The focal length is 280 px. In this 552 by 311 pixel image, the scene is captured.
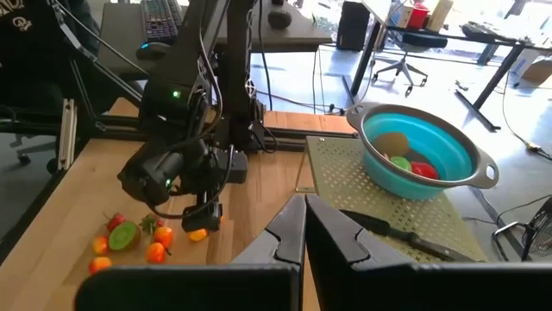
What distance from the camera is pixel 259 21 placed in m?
0.998

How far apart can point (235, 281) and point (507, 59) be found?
3445mm

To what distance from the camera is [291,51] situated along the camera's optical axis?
100.3cm

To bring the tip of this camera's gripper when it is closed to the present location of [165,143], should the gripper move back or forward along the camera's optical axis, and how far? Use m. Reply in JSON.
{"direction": "forward", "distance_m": 0.251}

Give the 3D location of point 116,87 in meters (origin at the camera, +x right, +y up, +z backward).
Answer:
(-0.359, 0.147, -0.598)

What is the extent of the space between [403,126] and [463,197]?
1785 mm

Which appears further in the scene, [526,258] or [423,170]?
[526,258]

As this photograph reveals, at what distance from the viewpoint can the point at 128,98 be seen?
2.008 feet

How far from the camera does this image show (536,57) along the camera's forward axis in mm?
3465

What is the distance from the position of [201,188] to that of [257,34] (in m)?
0.677

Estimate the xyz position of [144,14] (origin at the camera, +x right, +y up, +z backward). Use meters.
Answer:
(-0.534, 0.549, -1.075)

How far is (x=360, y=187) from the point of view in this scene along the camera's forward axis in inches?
18.21

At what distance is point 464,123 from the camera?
8.829 feet

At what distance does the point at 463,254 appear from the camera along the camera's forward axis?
39.0cm

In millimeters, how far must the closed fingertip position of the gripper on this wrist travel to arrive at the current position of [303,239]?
41

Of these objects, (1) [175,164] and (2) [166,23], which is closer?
(1) [175,164]

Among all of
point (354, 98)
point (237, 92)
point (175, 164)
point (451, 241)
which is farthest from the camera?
point (354, 98)

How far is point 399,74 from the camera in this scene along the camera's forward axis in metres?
3.345

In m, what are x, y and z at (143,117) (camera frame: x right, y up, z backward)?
(-0.182, 0.051, -0.366)

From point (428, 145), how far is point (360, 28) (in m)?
3.274

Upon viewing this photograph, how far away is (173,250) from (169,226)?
0.052 meters

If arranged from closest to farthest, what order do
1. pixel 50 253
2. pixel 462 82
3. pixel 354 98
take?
1. pixel 50 253
2. pixel 354 98
3. pixel 462 82

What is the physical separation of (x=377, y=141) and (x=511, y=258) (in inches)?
67.19

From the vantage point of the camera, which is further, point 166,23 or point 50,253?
point 166,23

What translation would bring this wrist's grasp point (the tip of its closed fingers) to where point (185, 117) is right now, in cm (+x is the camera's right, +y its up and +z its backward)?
(-13.1, 6.7, -24.2)

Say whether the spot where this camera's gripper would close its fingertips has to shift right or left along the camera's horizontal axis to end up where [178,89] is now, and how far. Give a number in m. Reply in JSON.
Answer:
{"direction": "left", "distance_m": 0.139}

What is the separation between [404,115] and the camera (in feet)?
1.723
